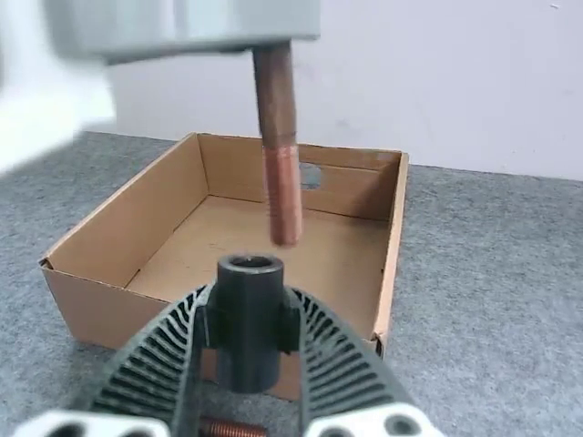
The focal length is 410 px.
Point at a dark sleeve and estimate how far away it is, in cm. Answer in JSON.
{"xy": [248, 319], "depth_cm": 11.2}
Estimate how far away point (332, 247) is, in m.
0.321
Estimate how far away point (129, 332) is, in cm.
22.4
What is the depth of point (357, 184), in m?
0.344
